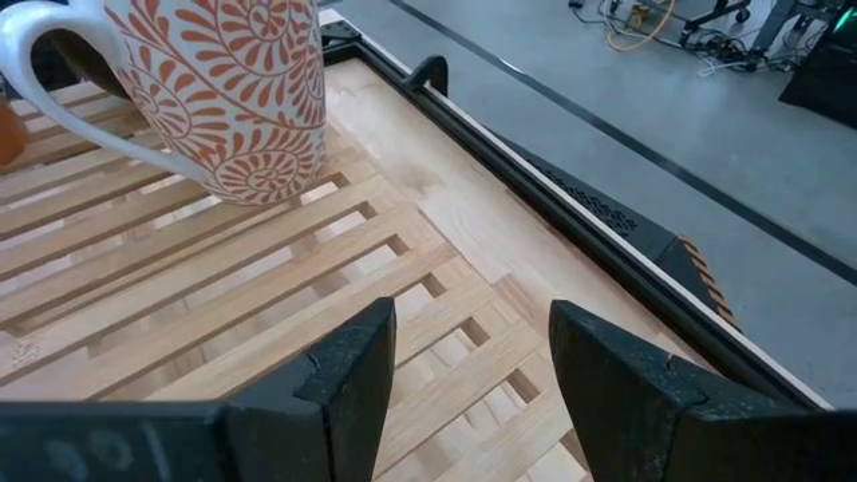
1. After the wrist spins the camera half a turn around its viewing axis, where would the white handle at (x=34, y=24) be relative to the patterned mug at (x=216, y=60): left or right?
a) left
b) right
b) right
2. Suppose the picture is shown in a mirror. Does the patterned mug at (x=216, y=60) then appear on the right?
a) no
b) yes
b) yes
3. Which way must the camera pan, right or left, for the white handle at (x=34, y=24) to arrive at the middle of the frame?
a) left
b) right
a) left
